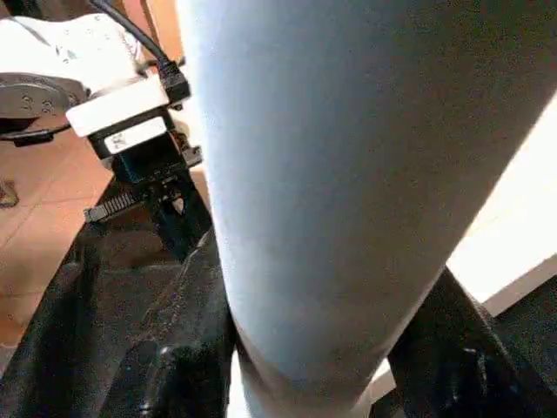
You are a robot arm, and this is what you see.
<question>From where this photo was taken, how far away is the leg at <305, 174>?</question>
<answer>About 1.8 inches.</answer>
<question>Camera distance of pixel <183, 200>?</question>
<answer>It's about 10.2 inches away.</answer>
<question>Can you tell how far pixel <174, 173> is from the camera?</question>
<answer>Roughly 9.7 inches.</answer>
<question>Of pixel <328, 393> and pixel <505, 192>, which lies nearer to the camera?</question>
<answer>Should be pixel <328, 393>.</answer>
